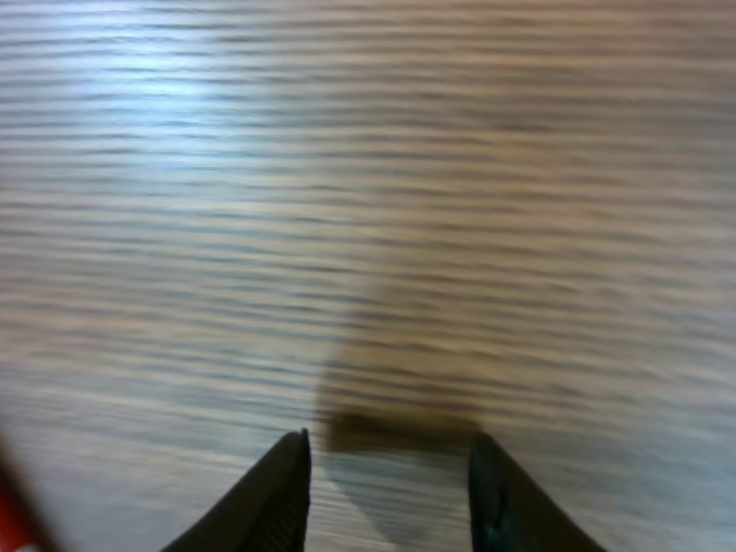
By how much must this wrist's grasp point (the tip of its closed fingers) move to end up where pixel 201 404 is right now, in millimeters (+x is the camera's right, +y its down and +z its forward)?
(-39, -8, 10)

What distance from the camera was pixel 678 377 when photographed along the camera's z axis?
0.272 feet

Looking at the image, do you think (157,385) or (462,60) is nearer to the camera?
(462,60)

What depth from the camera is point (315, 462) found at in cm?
10.3

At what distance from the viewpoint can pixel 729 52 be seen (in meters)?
0.07

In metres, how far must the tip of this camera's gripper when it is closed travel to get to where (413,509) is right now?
0.02

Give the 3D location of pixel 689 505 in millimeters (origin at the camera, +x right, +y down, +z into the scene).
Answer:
(59, 42, 88)

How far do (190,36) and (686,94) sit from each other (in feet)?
0.26

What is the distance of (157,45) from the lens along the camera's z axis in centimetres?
8.7

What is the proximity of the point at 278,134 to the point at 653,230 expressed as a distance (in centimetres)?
6.4

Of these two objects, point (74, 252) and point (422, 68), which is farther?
point (74, 252)

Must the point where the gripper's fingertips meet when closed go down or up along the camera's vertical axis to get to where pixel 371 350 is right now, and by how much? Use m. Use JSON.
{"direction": "up", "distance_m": 0.021}

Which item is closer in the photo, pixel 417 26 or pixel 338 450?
pixel 417 26

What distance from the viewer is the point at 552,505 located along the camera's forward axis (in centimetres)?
6.4

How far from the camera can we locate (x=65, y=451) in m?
0.12

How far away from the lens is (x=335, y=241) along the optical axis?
0.09 meters

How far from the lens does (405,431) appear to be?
97 millimetres

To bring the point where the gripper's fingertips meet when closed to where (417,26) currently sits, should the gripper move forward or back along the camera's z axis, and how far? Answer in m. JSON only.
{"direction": "back", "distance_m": 0.018}

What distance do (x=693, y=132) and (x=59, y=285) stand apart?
120 mm

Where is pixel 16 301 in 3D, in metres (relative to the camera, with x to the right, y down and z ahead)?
(-0.075, 0.005, 0.108)

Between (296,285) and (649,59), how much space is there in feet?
0.22

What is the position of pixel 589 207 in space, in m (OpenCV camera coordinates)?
(0.036, -0.011, 0.079)

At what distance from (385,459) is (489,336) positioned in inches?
1.32

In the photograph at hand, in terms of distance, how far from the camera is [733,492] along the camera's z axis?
0.282 ft

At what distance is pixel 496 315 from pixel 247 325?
0.05 metres
